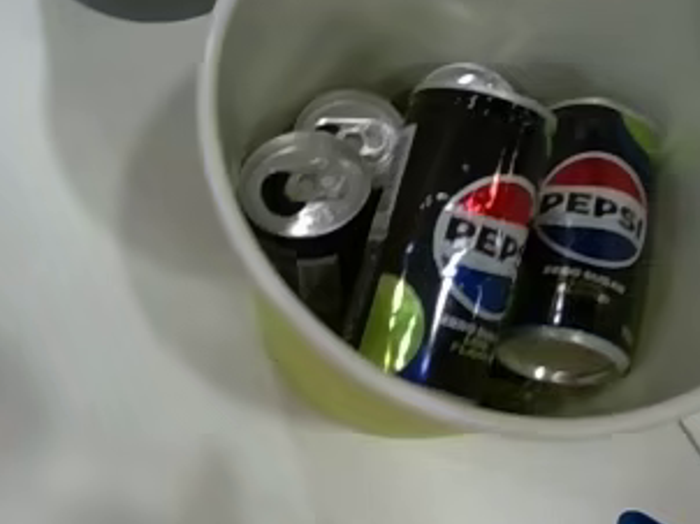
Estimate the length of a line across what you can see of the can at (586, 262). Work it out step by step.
Real span ≈ 11.4 cm
Endpoints: (558, 384), (623, 106)
Apparent span = √((623 − 558)² + (384 − 106)²) = 285 px
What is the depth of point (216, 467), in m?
0.472
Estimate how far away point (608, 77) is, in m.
0.388
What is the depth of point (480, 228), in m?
0.297
